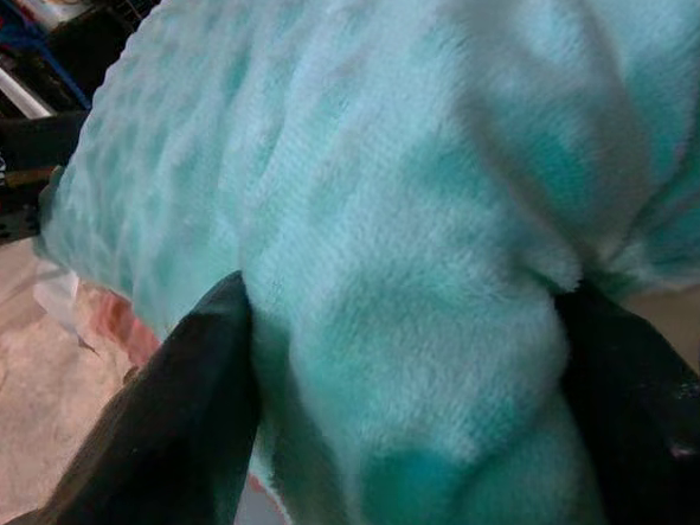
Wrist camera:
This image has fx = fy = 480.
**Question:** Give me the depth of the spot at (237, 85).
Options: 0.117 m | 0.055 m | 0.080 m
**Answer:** 0.117 m

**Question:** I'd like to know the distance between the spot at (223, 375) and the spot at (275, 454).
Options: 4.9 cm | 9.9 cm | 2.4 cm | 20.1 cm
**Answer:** 2.4 cm

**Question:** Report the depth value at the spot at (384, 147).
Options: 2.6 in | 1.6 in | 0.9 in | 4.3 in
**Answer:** 2.6 in

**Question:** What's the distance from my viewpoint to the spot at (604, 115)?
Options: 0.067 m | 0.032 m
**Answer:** 0.067 m

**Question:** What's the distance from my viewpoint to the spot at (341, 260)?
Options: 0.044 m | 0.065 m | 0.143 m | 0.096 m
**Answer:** 0.065 m

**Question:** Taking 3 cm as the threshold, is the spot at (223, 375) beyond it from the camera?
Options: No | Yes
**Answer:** Yes

